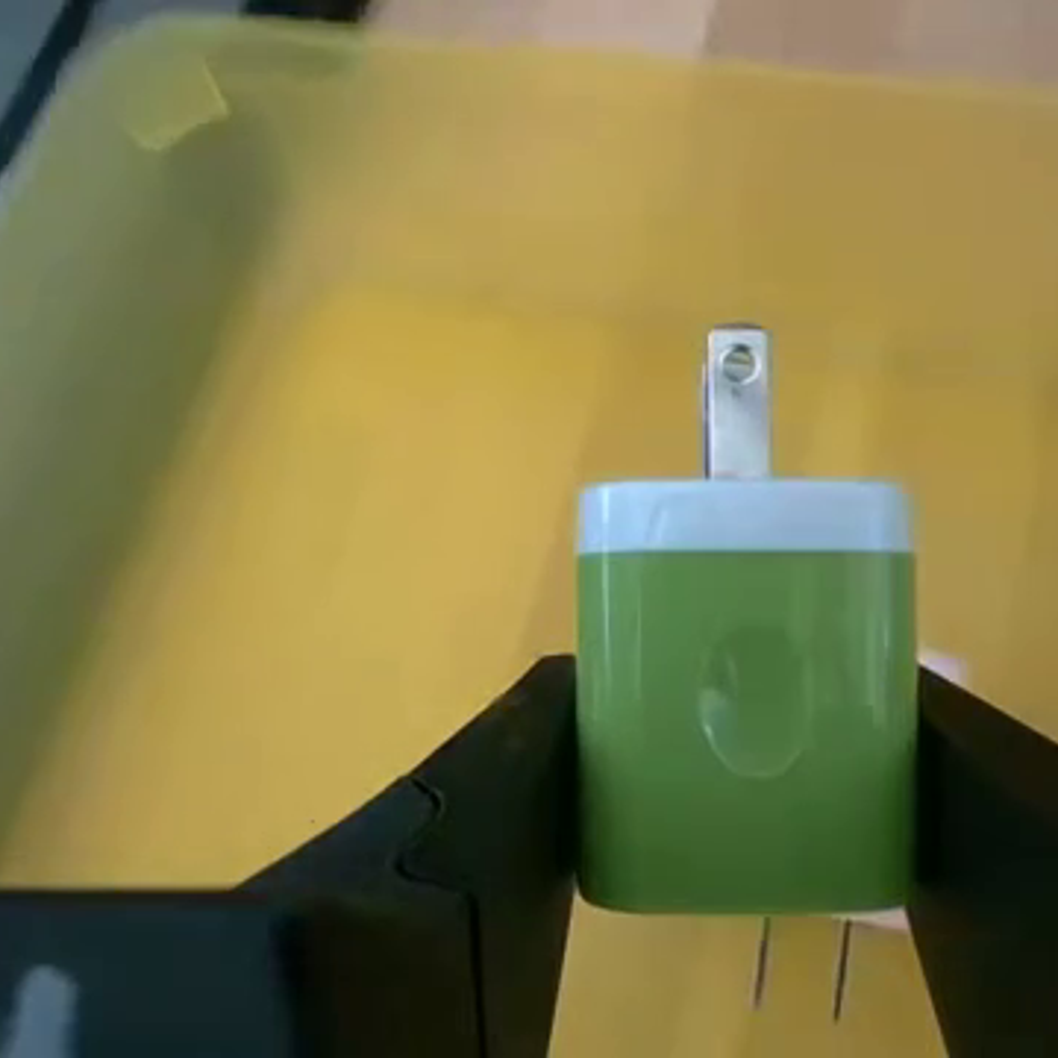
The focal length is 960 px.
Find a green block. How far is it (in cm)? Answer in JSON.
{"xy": [745, 574], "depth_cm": 7.7}
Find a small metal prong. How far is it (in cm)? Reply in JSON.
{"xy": [739, 445], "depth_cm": 9.0}
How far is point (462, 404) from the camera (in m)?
0.211
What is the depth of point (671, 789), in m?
0.077
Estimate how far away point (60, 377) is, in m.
0.180
